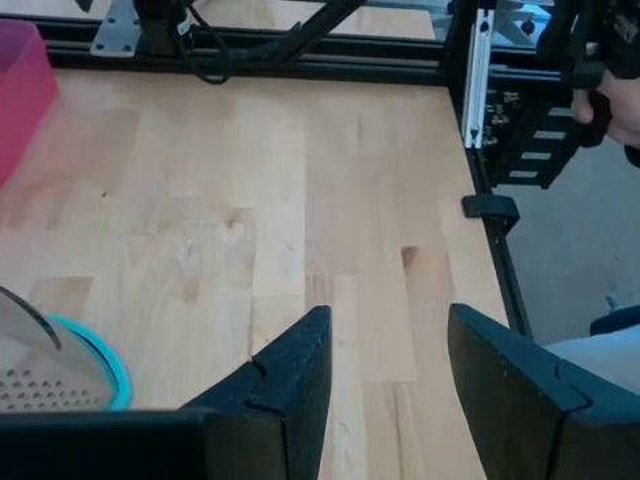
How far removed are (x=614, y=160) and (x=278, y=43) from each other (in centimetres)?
167.6

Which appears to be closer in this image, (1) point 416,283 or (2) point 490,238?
(1) point 416,283

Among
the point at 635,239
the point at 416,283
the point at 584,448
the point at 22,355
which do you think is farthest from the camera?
the point at 635,239

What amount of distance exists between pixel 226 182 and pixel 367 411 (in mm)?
266

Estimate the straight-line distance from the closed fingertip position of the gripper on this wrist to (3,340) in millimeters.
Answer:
212

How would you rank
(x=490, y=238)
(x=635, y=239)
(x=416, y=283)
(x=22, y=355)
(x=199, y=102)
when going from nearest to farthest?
(x=22, y=355), (x=416, y=283), (x=490, y=238), (x=199, y=102), (x=635, y=239)

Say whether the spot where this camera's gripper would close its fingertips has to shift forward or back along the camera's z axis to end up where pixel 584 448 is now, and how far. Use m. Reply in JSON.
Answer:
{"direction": "back", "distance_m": 0.057}

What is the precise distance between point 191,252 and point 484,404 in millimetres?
361

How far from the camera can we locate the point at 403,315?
384mm

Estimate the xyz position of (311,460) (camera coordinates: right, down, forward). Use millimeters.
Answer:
(-2, 41, 80)

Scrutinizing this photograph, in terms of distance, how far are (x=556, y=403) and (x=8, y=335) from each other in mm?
256

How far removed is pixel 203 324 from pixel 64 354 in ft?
0.372

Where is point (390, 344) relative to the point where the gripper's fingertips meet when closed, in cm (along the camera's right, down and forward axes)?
(4.4, 7.0, 26.0)

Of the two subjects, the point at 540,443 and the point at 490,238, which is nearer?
the point at 540,443

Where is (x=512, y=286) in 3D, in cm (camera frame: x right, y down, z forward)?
(18.8, 4.5, 40.7)

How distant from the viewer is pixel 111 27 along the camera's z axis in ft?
1.790

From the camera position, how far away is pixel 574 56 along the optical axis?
0.359m

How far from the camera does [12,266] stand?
1.293 feet

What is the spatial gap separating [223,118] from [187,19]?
13.1cm

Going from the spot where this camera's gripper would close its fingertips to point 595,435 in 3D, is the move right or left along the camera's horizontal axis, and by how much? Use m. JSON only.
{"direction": "right", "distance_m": 0.016}

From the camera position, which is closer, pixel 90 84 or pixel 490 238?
pixel 490 238

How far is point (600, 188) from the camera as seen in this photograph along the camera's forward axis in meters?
1.573

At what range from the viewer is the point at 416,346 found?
14.52 inches

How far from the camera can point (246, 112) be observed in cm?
51.6

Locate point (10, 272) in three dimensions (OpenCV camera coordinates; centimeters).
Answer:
(-26.9, 2.9, 39.0)

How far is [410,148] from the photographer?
500 mm

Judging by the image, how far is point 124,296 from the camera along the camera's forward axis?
383 millimetres
